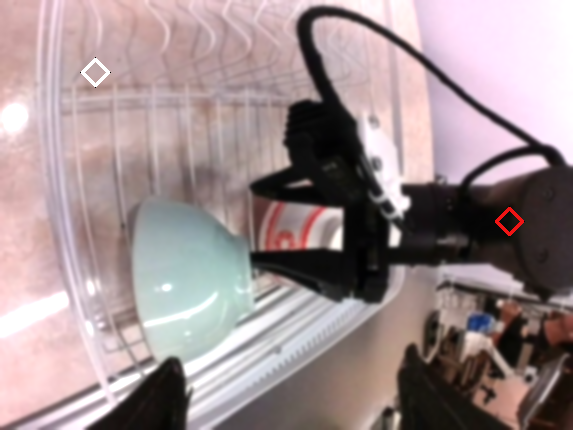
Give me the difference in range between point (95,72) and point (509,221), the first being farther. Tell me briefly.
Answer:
Compared with point (509,221), point (95,72) is farther from the lens by 8.0 centimeters.
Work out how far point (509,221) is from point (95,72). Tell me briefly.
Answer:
The actual distance between point (509,221) and point (95,72) is close to 28.3 centimeters.
